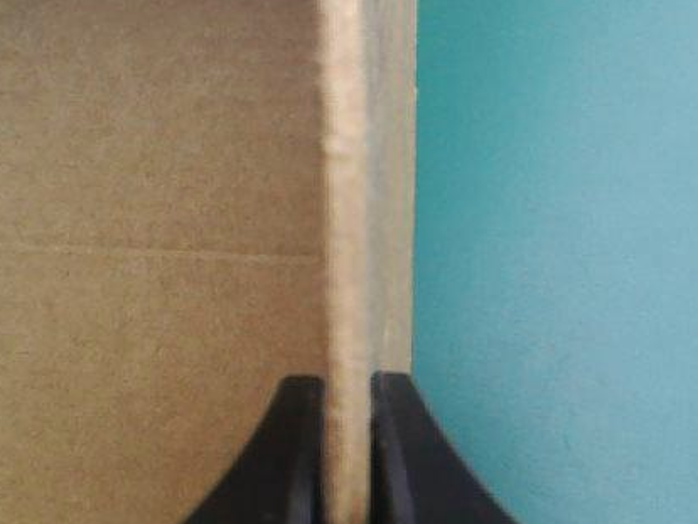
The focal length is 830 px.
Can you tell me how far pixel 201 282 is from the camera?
0.190m

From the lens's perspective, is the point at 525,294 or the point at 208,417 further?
the point at 525,294

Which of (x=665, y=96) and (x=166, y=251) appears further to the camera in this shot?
(x=665, y=96)

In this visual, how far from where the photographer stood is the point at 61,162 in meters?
0.188

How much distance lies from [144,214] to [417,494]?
4.68 inches

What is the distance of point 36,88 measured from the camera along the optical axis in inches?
7.30

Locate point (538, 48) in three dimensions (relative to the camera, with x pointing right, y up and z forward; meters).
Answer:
(0.118, 0.133, 0.515)

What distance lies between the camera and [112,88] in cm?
18.4

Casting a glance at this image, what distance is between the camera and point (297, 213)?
184 mm

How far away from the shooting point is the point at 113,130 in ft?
0.608

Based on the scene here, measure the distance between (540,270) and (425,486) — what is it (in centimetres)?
39.2

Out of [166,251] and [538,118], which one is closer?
[166,251]

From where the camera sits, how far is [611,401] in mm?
437

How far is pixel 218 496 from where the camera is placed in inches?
3.41

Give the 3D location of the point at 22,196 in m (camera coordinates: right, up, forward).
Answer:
(-0.075, 0.015, 0.190)

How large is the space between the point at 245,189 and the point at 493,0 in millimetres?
398

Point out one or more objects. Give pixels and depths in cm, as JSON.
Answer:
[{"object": "box", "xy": [54, 187], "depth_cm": 18.9}]

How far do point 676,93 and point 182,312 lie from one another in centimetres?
38.9
